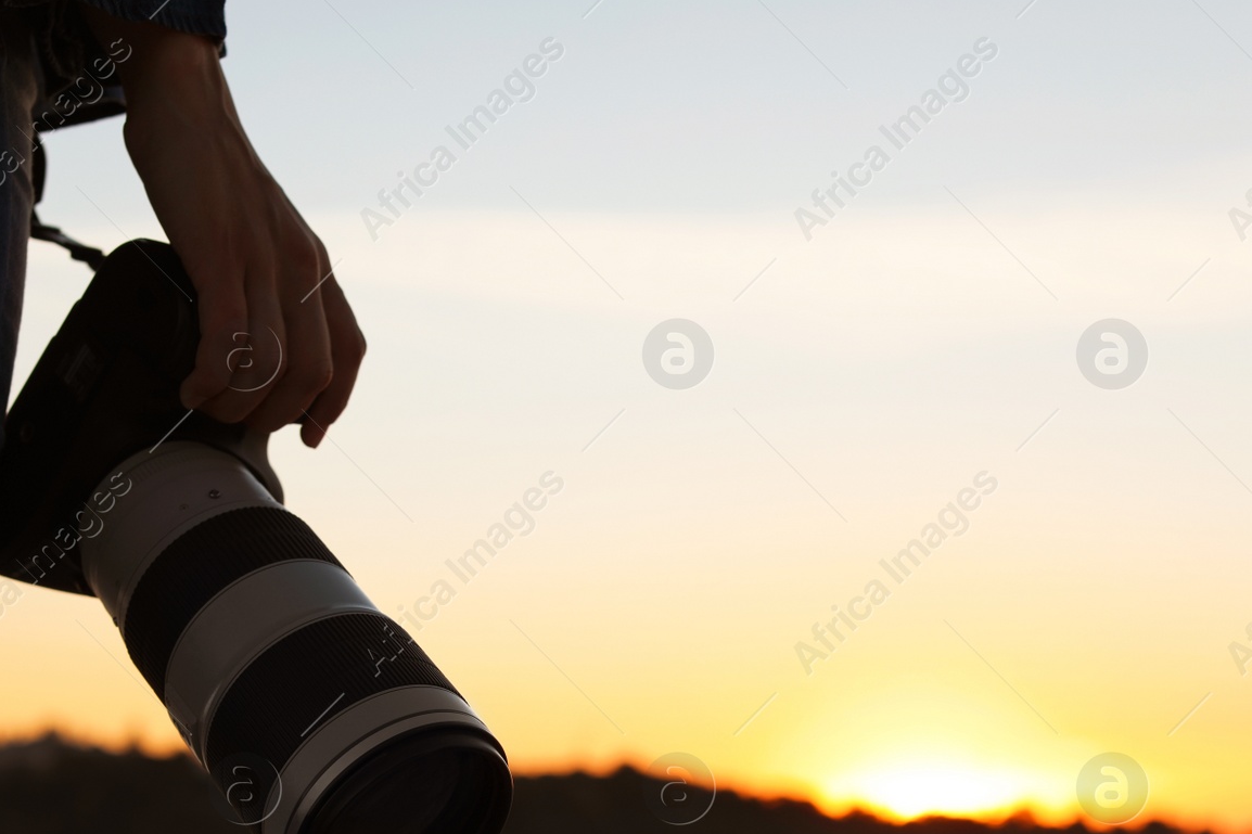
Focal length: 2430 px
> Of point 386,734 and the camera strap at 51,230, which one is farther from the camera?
The camera strap at 51,230.
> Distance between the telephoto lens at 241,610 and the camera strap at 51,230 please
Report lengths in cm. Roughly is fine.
18 centimetres.
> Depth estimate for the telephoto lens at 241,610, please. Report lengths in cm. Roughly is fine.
82 centimetres.
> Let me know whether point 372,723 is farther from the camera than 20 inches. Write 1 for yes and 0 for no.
1
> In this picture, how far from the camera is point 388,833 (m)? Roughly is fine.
0.82 metres.
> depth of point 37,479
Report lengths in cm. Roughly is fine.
82 centimetres.
